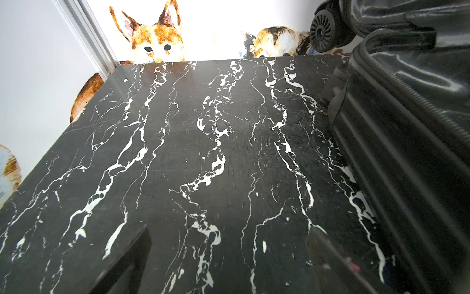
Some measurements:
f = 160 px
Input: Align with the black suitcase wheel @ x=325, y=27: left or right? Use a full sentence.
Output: Relative to the gripper, the black suitcase wheel @ x=325, y=27 is on the right.
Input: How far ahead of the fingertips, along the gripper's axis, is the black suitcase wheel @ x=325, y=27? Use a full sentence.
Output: The black suitcase wheel @ x=325, y=27 lies ahead of the gripper tips, along the gripper axis, by 220 millimeters.
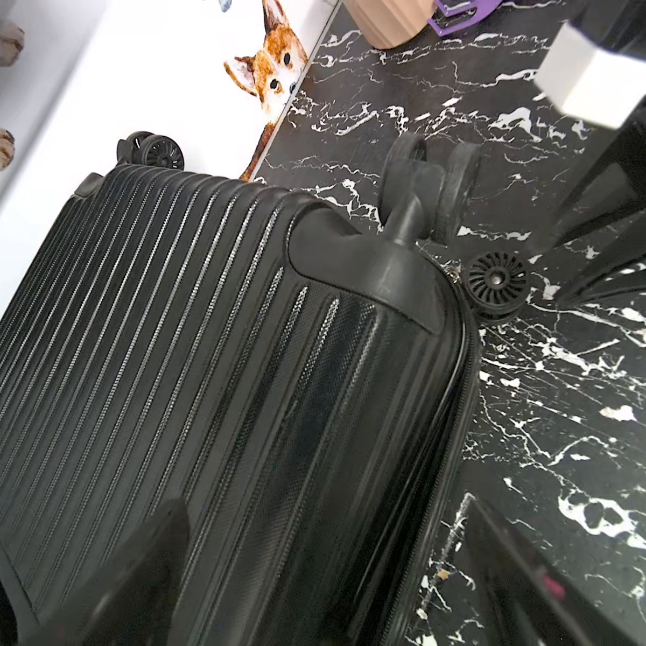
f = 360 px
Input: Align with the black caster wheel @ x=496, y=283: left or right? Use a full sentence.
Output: Relative to the gripper, the black caster wheel @ x=496, y=283 is on the right.
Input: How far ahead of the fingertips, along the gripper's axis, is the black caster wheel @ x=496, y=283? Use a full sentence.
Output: The black caster wheel @ x=496, y=283 lies ahead of the gripper tips, along the gripper axis, by 256 millimeters.
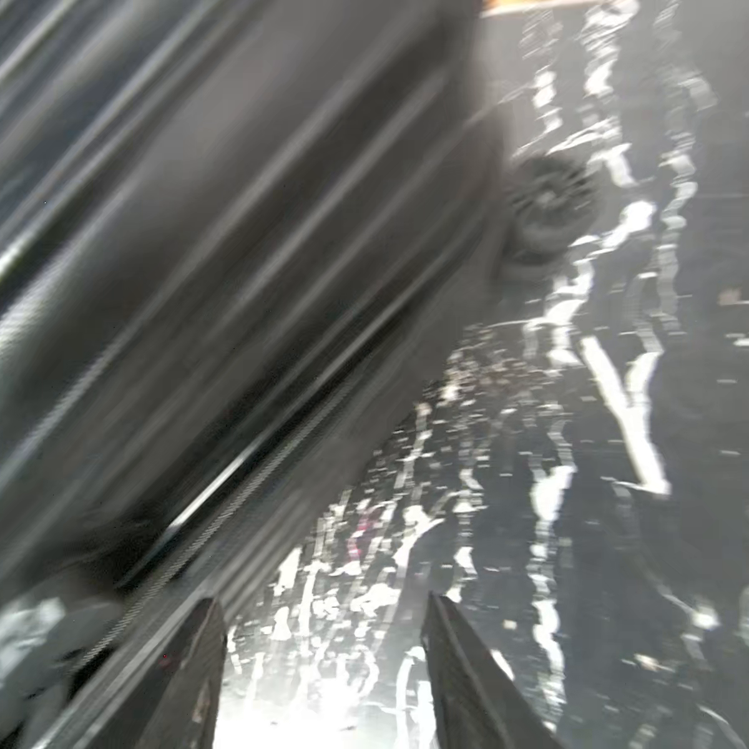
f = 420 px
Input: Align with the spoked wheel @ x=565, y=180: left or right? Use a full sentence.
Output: Relative to the gripper, the spoked wheel is on the right.
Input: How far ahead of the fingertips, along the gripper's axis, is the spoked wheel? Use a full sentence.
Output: The spoked wheel lies ahead of the gripper tips, along the gripper axis, by 235 millimeters.
